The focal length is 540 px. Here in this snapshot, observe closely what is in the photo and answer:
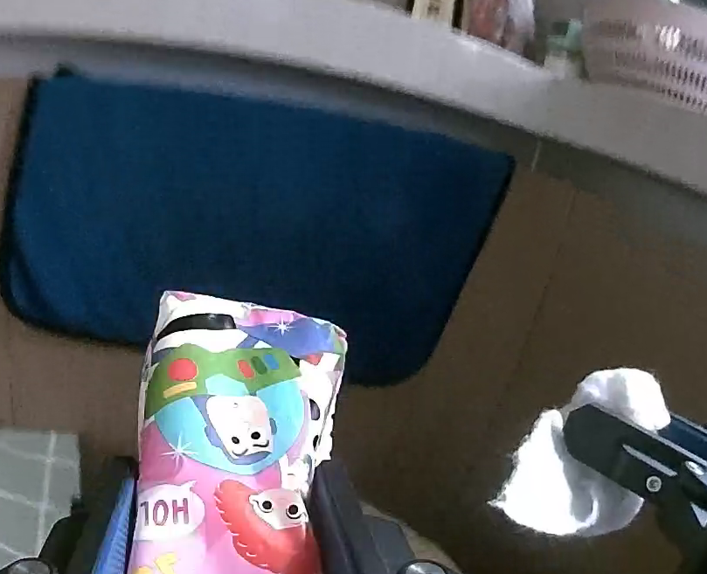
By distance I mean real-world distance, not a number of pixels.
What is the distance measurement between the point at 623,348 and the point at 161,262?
341mm

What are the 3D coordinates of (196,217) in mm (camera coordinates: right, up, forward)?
(-105, 48, 350)

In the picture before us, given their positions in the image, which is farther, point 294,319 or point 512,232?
point 512,232

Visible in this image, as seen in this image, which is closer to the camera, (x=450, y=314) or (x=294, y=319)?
(x=294, y=319)

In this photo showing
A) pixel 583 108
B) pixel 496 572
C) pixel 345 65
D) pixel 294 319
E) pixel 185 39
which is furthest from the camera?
pixel 496 572

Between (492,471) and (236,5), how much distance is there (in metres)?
0.437

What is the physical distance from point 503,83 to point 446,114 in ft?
0.183

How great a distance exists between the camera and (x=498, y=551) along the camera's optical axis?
44.7 cm

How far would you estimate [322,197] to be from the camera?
38.4 centimetres

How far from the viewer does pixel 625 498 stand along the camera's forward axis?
15.2cm

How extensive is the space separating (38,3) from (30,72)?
0.176ft

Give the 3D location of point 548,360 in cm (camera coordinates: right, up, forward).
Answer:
(16.8, -5.8, 43.4)

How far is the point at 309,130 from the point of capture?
0.363 metres

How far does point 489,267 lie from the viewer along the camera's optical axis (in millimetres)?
472

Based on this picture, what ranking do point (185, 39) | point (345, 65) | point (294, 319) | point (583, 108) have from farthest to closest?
point (583, 108), point (345, 65), point (185, 39), point (294, 319)

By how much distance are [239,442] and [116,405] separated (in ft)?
1.080

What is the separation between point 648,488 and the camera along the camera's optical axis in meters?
0.136

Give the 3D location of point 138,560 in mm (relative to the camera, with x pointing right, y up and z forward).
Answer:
(-38, -51, 85)

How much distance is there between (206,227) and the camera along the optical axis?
0.356m

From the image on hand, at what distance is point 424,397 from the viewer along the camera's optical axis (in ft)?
1.677

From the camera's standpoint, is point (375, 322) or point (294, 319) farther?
point (375, 322)

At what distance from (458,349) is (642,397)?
334 mm

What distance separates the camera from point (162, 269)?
35.3cm
